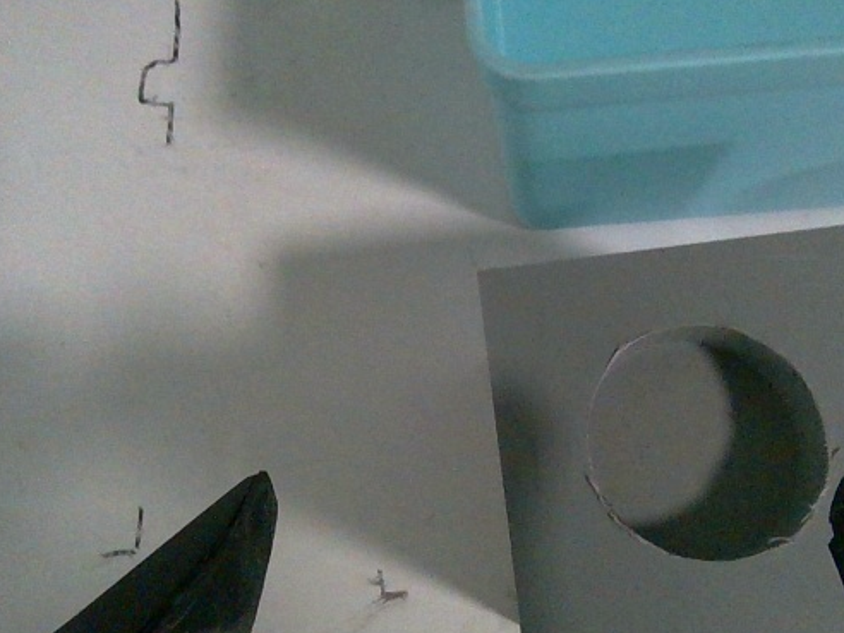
Is the claim 'the blue box near (685, 66) is not on the left side of the photo' correct? Yes
Were the blue box near (685, 66) exchanged with an item placed at the very middle of the picture, in which direction, left or right, would the blue box near (685, 66) be carried? Left
